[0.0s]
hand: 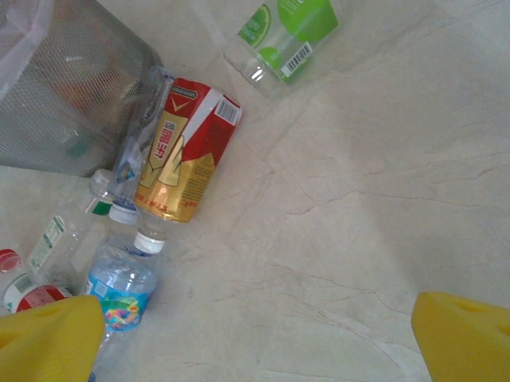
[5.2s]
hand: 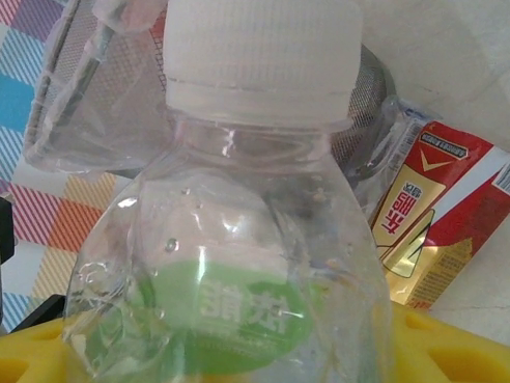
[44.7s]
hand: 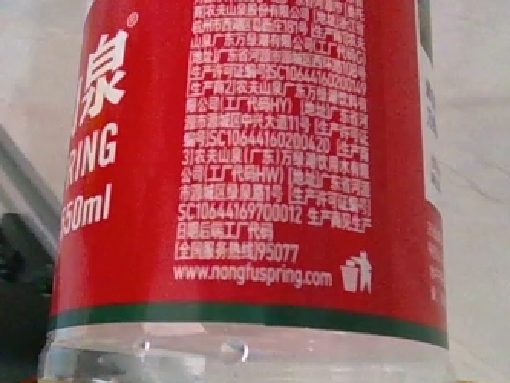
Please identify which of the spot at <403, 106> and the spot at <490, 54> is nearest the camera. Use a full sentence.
In this photo, of the spot at <403, 106> and the spot at <490, 54>, the one closer to the camera is the spot at <403, 106>.
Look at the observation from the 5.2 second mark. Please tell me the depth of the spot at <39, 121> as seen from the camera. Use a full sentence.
Seen from the camera, the spot at <39, 121> lies at a depth of 15.1 inches.
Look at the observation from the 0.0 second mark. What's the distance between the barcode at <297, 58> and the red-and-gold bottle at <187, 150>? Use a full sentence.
The 3D distance between the barcode at <297, 58> and the red-and-gold bottle at <187, 150> comes to 5.3 inches.
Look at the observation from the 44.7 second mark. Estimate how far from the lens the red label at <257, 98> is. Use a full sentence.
The picture puts the red label at <257, 98> at a depth of 2.8 inches.
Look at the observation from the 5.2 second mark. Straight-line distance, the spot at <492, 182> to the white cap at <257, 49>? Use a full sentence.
Measured in 3D, the distance from the spot at <492, 182> to the white cap at <257, 49> is 9.4 inches.
